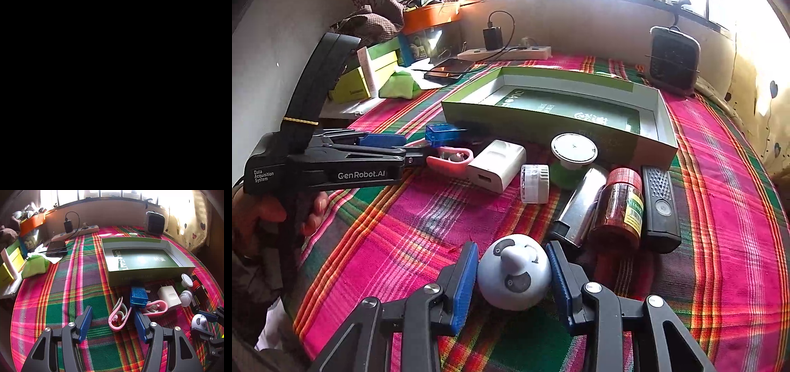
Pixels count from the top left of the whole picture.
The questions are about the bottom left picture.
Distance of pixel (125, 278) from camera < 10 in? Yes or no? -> Yes.
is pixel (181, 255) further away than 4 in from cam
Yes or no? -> Yes.
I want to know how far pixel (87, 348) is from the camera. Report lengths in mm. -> 89 mm.
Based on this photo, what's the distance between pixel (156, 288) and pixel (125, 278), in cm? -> 6.5 cm.
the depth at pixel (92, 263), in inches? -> 7.8 in.
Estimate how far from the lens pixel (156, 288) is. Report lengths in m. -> 0.150 m.
